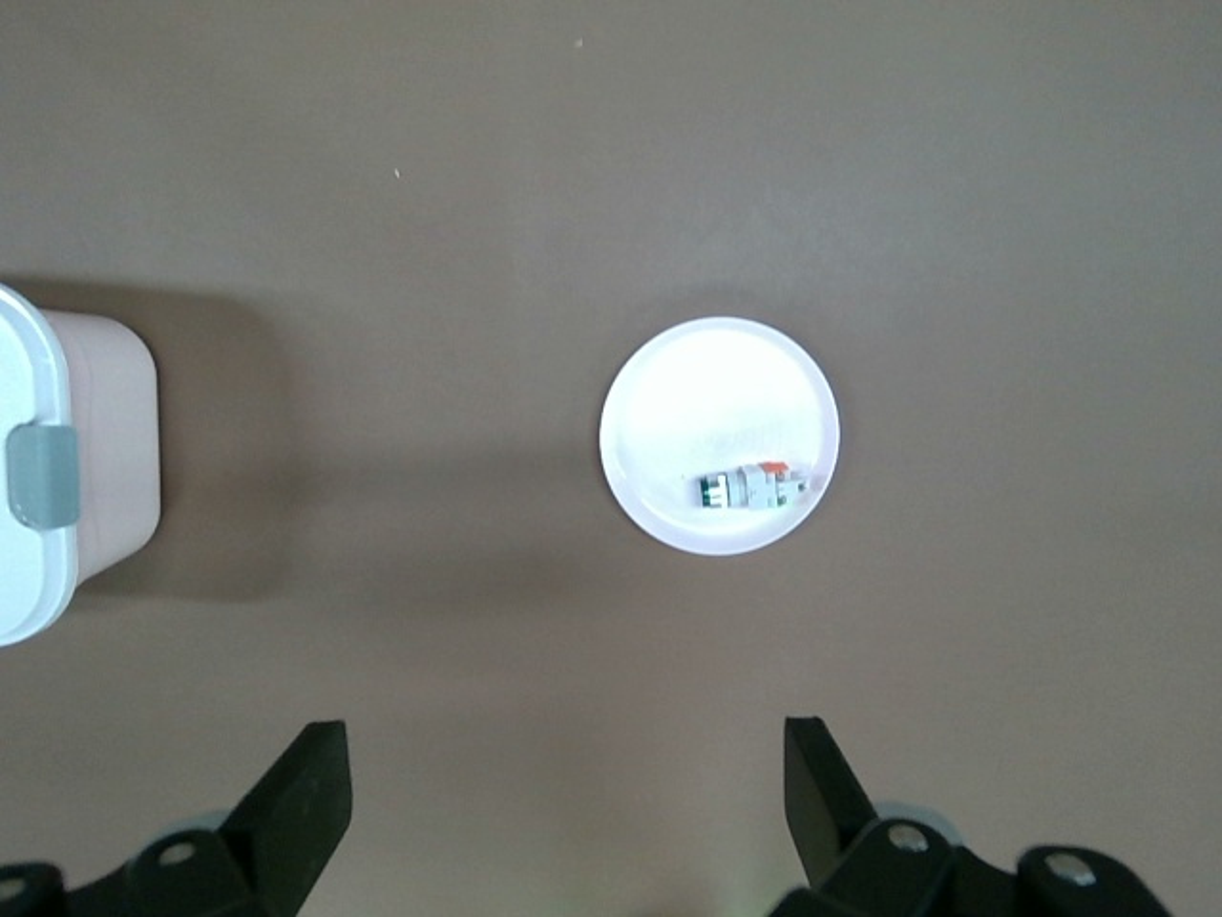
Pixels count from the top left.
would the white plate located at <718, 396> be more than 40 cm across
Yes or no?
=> no
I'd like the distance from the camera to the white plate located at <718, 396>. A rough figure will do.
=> 23 in
